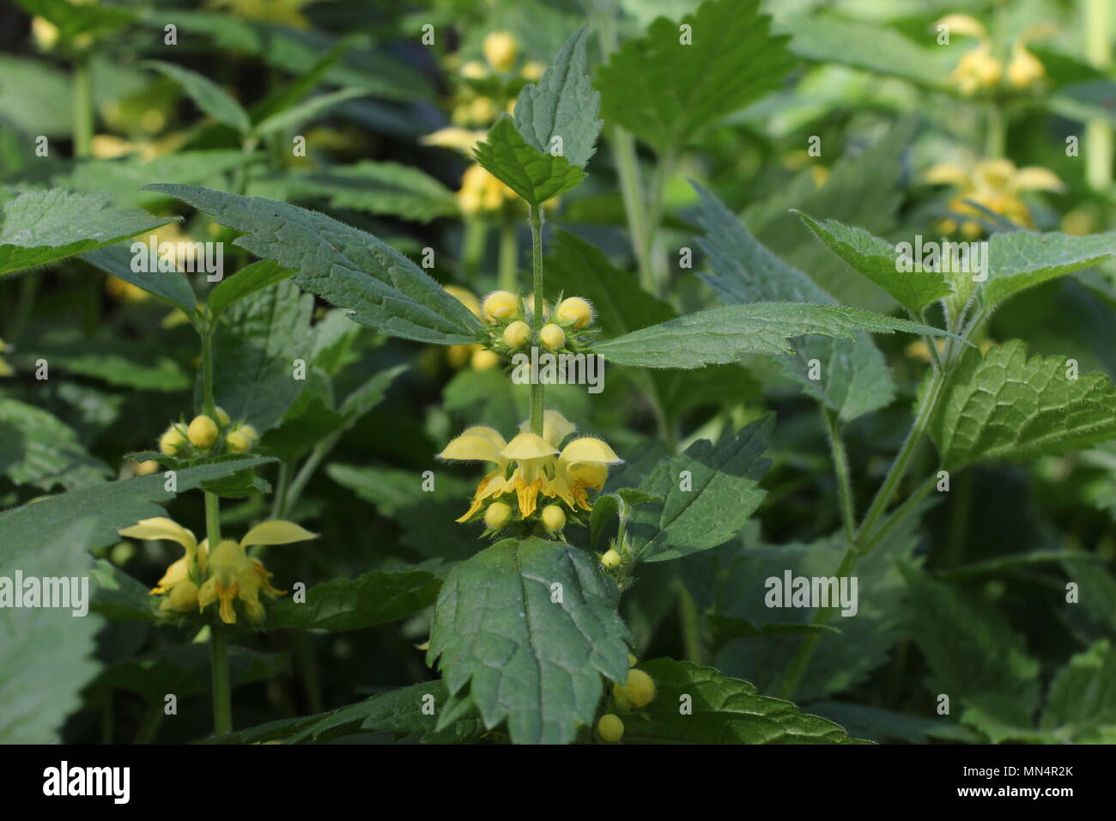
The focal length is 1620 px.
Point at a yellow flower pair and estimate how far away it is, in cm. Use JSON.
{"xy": [215, 568], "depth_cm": 31.0}
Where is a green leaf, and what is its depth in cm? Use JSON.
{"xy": [744, 333], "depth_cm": 27.9}
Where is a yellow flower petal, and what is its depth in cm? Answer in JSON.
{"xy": [162, 532], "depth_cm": 31.5}
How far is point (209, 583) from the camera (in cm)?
30.9
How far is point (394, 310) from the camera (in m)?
0.281
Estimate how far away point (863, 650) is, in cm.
36.3
